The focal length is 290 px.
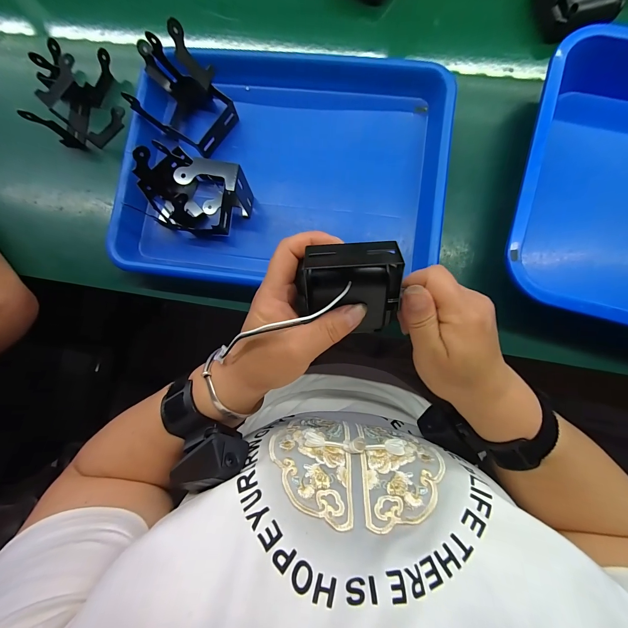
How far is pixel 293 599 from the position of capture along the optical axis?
0.15 metres

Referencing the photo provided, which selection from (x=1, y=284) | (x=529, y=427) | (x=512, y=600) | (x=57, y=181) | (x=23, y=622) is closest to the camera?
(x=23, y=622)

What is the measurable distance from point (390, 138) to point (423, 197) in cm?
7.6

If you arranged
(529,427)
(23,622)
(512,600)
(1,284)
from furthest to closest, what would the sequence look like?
(1,284), (529,427), (512,600), (23,622)

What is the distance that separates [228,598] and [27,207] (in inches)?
17.22

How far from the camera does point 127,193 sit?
300mm

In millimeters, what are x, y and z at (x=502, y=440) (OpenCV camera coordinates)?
(145, 97, 223)

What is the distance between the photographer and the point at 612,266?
286 mm

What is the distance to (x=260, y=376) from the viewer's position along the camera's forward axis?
0.666 feet

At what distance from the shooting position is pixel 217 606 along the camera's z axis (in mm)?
139

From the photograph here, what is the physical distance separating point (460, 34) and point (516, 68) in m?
0.07

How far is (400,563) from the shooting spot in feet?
0.54

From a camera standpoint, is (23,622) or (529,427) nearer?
(23,622)

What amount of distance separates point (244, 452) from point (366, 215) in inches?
9.90

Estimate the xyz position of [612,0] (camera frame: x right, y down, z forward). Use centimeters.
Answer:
(29.8, -31.3, 28.9)

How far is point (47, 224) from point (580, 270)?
579mm

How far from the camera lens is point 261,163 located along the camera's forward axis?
0.32 m

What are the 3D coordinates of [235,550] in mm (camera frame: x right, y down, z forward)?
(-43, 130, 159)

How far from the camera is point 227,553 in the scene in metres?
0.16

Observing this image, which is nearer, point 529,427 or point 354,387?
point 529,427

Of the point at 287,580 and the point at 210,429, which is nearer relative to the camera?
the point at 287,580

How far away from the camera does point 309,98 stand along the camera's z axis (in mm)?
330

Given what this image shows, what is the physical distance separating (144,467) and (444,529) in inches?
9.00
